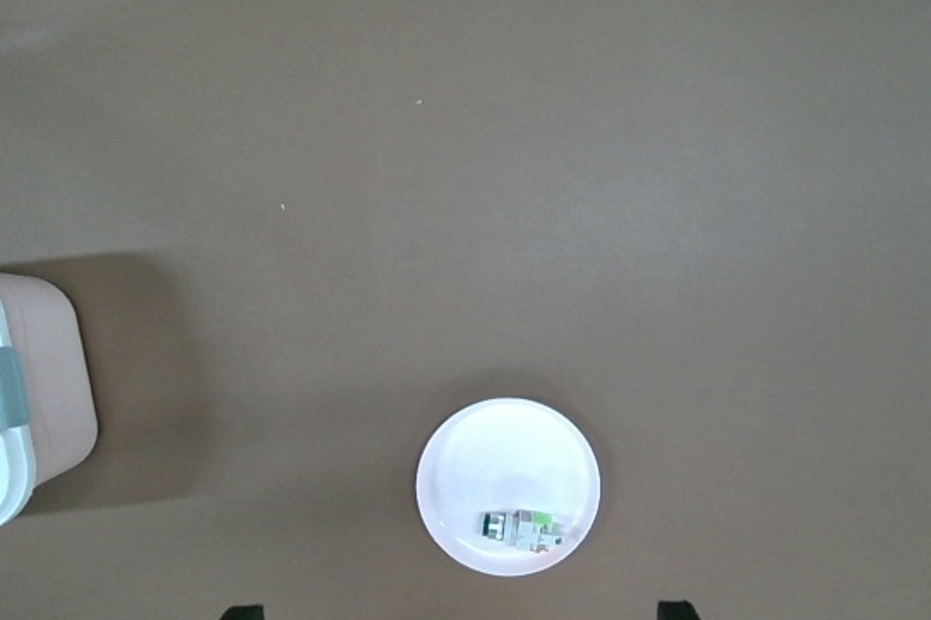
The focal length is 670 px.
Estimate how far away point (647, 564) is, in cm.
69.1
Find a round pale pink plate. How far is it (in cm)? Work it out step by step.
Location: (468, 458)
Endpoints: (444, 422), (573, 550)
Apparent size = √((573 - 444)² + (550 - 422)²) = 182 px
True size ≈ 18.3 cm
Depth = focal length × true size / apparent size = 670 × 18.3 / 182 = 67.4 cm
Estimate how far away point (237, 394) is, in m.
0.676
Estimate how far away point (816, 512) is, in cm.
68.0
